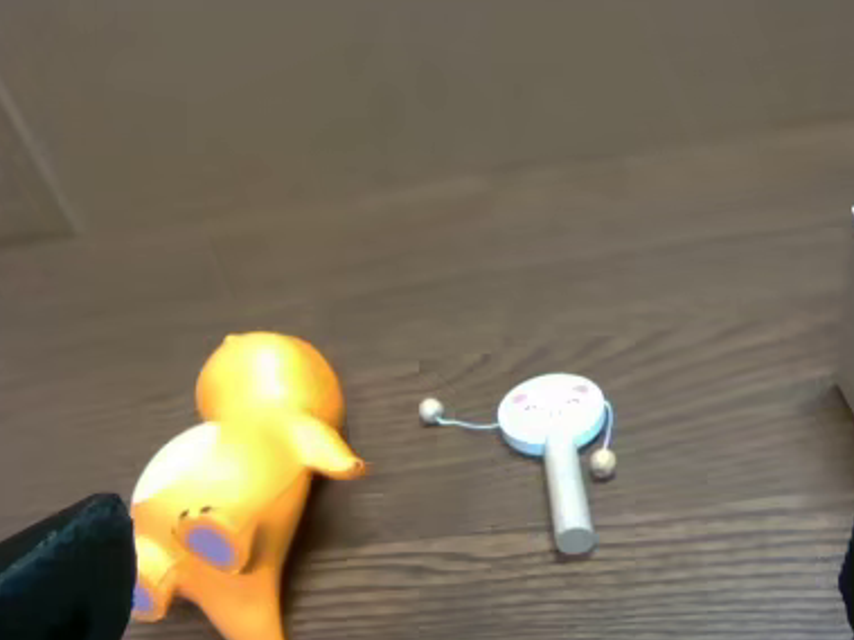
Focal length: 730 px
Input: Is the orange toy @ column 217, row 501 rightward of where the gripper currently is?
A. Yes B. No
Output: B. No
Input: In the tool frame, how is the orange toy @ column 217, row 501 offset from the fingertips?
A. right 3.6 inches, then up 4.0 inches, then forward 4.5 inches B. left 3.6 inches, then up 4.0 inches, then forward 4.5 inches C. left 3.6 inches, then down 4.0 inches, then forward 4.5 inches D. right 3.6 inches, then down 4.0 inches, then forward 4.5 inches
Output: C. left 3.6 inches, then down 4.0 inches, then forward 4.5 inches
